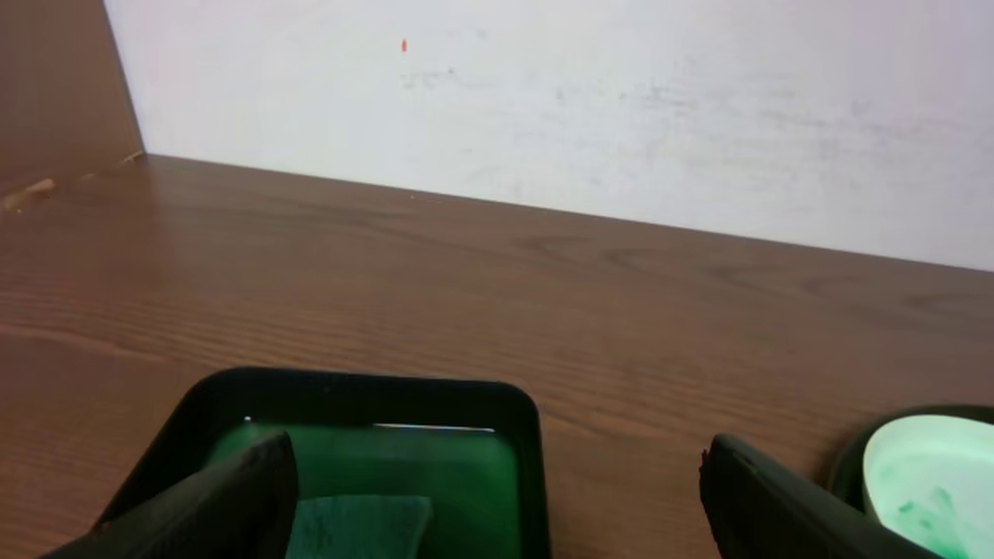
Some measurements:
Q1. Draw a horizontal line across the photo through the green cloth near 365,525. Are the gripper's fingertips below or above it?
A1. Above

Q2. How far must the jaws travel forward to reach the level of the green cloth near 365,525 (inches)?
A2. 3.2 inches

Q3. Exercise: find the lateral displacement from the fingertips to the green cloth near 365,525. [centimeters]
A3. Left 5.9 centimeters

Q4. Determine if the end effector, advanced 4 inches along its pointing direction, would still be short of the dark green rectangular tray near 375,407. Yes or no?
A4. Yes

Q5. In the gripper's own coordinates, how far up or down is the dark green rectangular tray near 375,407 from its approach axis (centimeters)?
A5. Down 12.3 centimeters

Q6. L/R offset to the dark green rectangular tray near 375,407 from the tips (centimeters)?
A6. Left 7.3 centimeters

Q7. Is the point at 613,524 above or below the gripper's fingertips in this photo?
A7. Below

